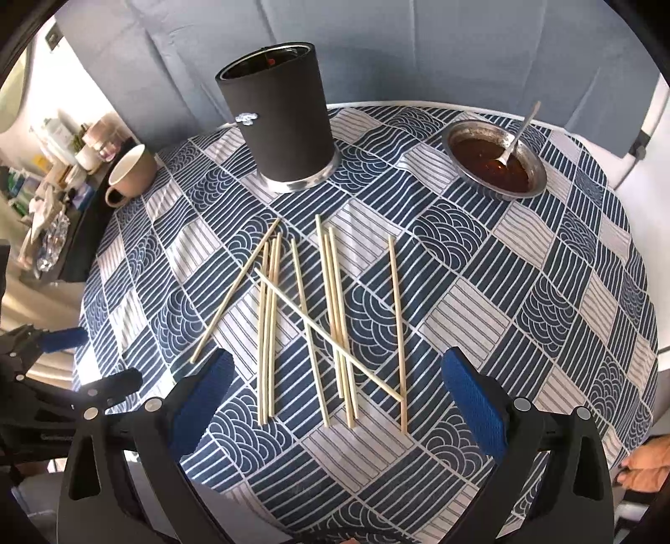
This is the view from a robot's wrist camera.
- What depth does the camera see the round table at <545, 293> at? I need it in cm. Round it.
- 21 cm
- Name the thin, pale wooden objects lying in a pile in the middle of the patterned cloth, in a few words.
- wooden sticks
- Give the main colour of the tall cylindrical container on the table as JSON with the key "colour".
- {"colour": "black"}
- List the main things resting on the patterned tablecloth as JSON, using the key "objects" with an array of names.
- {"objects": ["cylindrical container", "metal bowl", "spoon", "wooden sticks"]}
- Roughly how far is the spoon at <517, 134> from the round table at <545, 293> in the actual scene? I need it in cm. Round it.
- 22 cm
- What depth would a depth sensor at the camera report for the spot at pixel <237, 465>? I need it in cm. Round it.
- 19 cm
